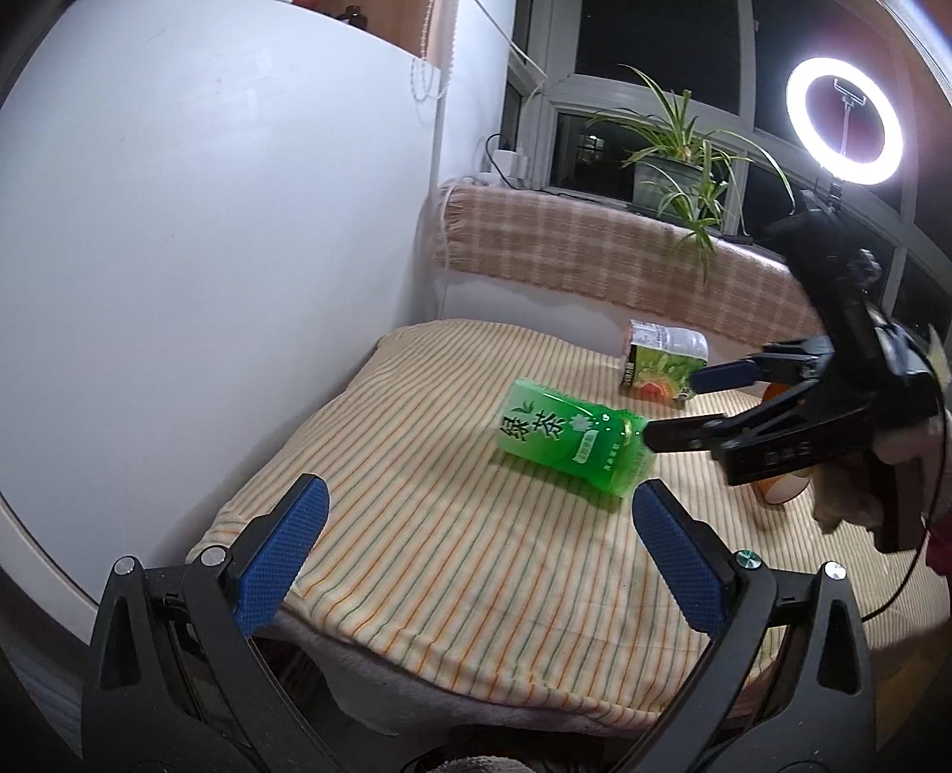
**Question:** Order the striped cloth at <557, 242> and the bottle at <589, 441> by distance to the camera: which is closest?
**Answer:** The bottle is closer.

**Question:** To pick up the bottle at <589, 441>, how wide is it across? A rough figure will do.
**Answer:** Around 6 centimeters, I'd say.

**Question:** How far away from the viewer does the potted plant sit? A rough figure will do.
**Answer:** It's 47 centimeters away.

